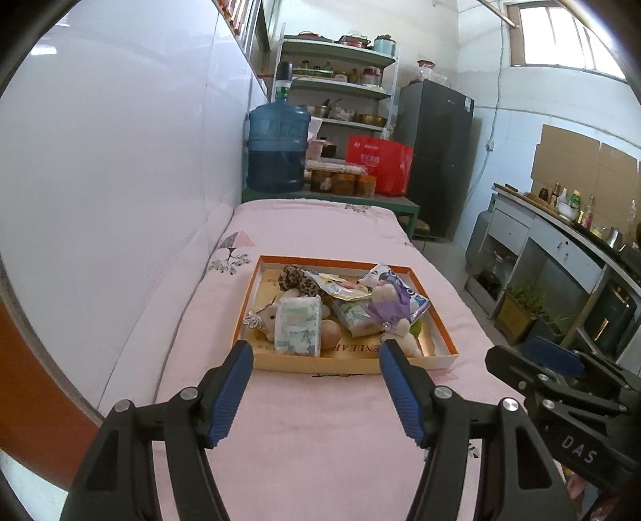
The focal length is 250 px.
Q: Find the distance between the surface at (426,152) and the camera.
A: ~1747 millimetres
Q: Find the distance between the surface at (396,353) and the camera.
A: ~103 millimetres
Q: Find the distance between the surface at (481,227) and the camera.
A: ~1463 millimetres
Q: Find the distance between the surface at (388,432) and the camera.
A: ~227 millimetres
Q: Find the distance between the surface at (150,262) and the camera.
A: ~260 millimetres
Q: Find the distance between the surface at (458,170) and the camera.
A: ~1870 millimetres
